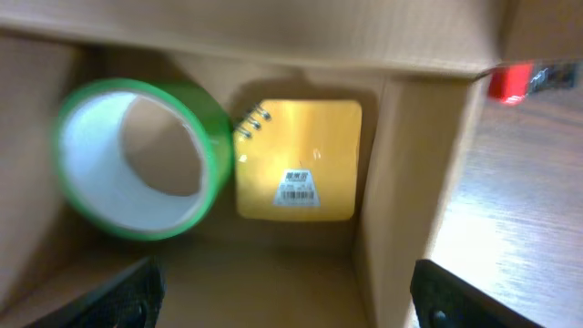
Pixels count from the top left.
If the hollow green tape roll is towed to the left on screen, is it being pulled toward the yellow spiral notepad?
No

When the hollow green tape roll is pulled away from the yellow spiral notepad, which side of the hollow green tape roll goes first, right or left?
Left

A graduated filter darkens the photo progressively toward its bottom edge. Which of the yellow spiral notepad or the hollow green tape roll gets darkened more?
The hollow green tape roll

